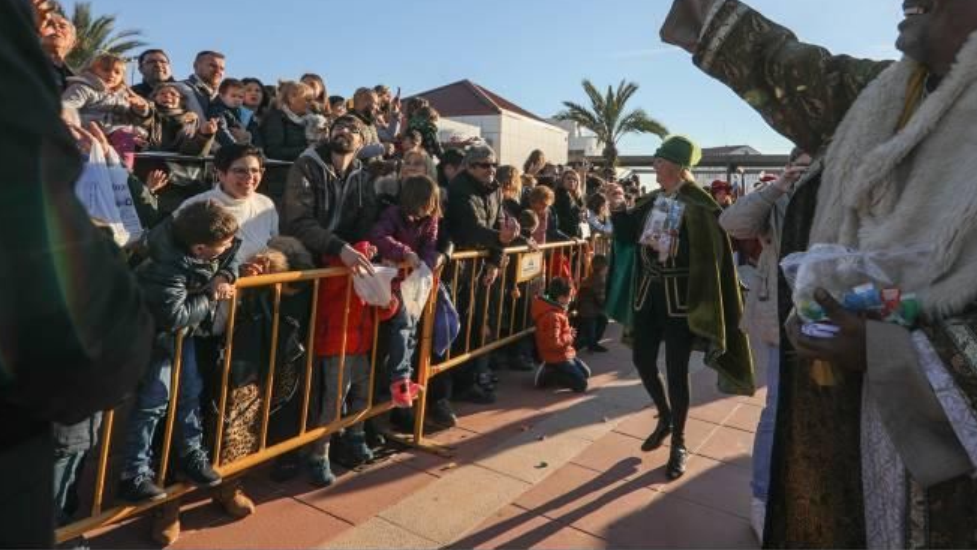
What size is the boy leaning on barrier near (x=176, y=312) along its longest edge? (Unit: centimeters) Approx. 107.5 centimeters
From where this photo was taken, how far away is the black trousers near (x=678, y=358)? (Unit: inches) Approx. 145.1 inches
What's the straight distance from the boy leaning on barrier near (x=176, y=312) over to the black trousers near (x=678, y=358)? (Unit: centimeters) Approx. 225.2 centimeters
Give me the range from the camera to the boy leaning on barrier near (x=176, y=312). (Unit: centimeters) Approx. 261.0 centimeters
